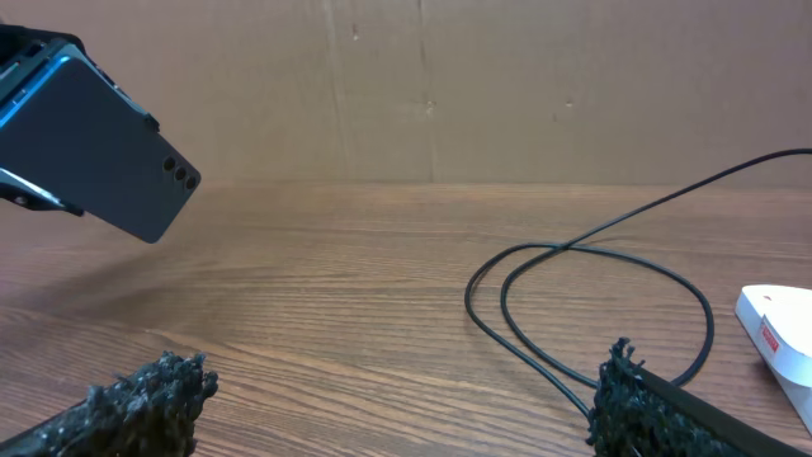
the long white power strip fingertip range: 11.3 in
